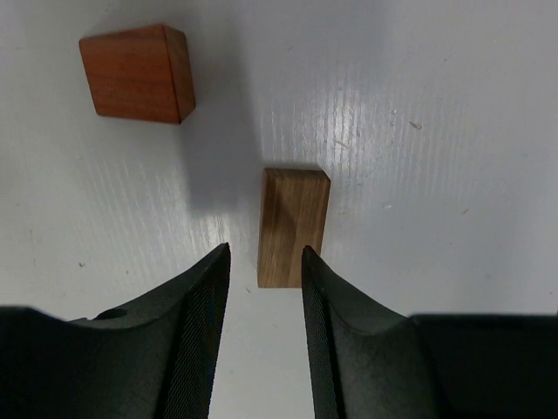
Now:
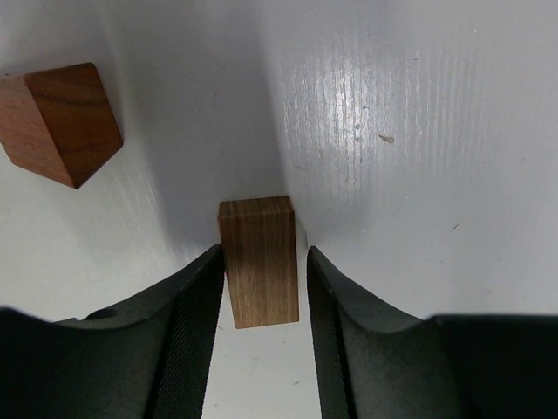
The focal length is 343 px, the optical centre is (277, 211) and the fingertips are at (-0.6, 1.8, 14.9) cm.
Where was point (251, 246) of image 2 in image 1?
[289, 208]
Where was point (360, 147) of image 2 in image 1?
[393, 131]
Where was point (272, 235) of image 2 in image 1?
[308, 200]
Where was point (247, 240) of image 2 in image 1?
[286, 201]
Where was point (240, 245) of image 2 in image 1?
[279, 205]
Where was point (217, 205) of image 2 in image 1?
[262, 171]
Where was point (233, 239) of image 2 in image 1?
[274, 198]
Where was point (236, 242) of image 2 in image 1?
[277, 201]
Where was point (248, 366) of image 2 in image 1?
[266, 330]
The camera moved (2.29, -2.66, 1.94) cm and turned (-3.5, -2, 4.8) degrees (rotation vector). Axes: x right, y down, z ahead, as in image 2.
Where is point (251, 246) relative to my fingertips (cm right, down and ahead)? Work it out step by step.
Match in image 1: (289, 208)
Lens distortion: small
Corrected for the turn = (289, 208) rotated by (3.5, 2, -4.8) degrees = (300, 186)
Parallax in y = 186 - 246 = -60 px
Pixels from centre = 186 - 211 = -25 px
Depth = (focal length * move down - pixels from centre * move ahead) / parallax = (343 * (-2.66) - (-25) * 1.94) / (-60) = (-912.38 - (-48.5)) / (-60) = -863.88 / (-60) = 14.4 cm
Right of the camera = (x - centre x) * depth / focal length = (251 - 277) * 14.4 / 343 = -1.1 cm
Down from the camera = (y - centre y) * depth / focal length = (246 - 211) * 14.4 / 343 = 1.5 cm
Offset = (right, down, depth) - fingertips = (-1.1, 1.5, 14.4) - (-0.6, 1.8, 14.9) = (-0.5, -0.3, -0.5) cm
Between the fingers? yes
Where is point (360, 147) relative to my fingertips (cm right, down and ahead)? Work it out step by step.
Match in image 1: (393, 131)
Lens distortion: small
Corrected for the turn = (393, 131) rotated by (3.5, 2, -4.8) degrees = (400, 97)
Parallax in y = 97 - 147 = -50 px
Pixels from centre = 97 - 211 = -114 px
Depth = (focal length * move down - pixels from centre * move ahead) / parallax = (343 * (-2.66) - (-114) * 1.94) / (-50) = (-912.38 - (-221.16)) / (-50) = -691.22 / (-50) = 13.8 cm
Right of the camera = (x - centre x) * depth / focal length = (360 - 277) * 13.8 / 343 = 3.3 cm
Down from the camera = (y - centre y) * depth / focal length = (147 - 211) * 13.8 / 343 = -2.6 cm
Offset = (right, down, depth) - fingertips = (3.3, -2.6, 13.8) - (-0.6, 1.8, 14.9) = (3.9, -4.4, -1.1) cm
Between the fingers? no
